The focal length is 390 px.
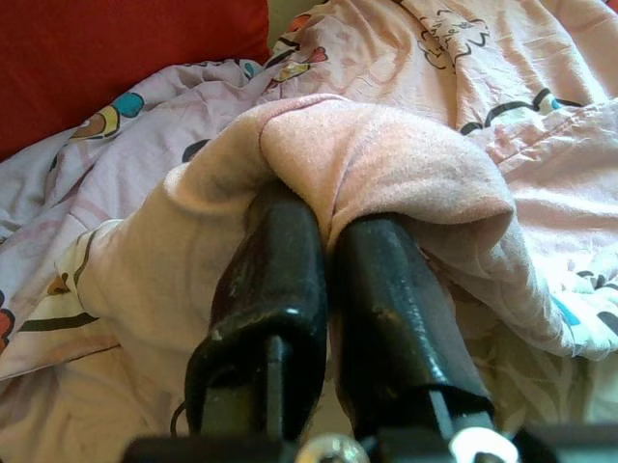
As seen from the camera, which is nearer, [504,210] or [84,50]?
[504,210]

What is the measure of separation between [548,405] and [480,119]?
30.0 centimetres

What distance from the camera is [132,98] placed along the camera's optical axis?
0.473m

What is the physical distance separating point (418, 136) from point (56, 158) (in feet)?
1.439

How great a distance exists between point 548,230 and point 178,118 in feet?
1.370

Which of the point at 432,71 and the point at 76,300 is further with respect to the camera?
the point at 432,71

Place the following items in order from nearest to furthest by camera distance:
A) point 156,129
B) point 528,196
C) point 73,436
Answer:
point 73,436, point 528,196, point 156,129

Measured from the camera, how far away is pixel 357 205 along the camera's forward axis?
0.068 meters

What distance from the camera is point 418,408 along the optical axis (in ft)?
0.218

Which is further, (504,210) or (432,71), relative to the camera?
(432,71)

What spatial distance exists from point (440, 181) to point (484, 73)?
19.28 inches

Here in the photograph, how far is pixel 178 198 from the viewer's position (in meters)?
0.112

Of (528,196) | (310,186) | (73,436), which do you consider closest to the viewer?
(310,186)

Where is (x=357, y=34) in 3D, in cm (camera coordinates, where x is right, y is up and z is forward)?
(8.1, 29.6, 58.4)

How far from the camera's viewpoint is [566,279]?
1.070 feet

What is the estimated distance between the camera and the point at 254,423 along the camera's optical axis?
0.214 feet

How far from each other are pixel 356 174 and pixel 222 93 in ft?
1.702

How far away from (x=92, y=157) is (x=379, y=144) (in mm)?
405

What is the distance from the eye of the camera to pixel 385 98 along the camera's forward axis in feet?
1.594

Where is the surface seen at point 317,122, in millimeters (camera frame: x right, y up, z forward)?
(3, 23, 84)

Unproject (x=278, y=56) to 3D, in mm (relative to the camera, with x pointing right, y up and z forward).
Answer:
(-44, 287, 641)

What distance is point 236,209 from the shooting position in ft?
0.329

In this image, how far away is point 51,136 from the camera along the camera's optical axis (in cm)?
44.2
